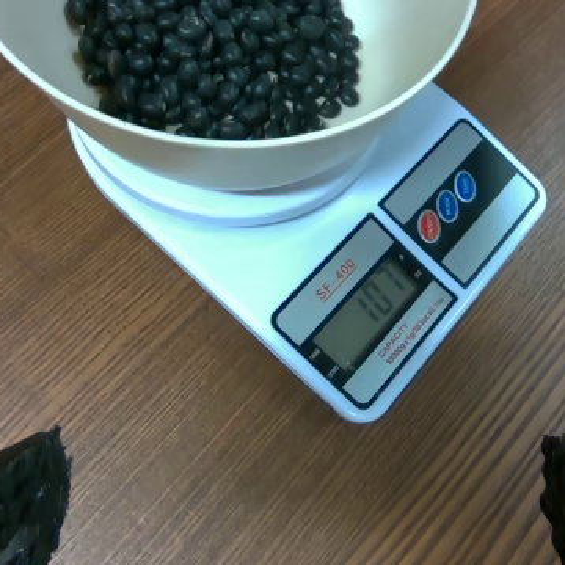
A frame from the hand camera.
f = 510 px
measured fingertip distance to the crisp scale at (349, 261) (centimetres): 13.6
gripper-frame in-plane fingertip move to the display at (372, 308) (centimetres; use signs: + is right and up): (+2.5, -3.5)
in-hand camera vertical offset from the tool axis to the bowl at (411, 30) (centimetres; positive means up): +7.4
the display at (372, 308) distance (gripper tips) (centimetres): 13.1
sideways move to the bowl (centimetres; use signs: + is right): +3.9
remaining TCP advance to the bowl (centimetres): 15.9
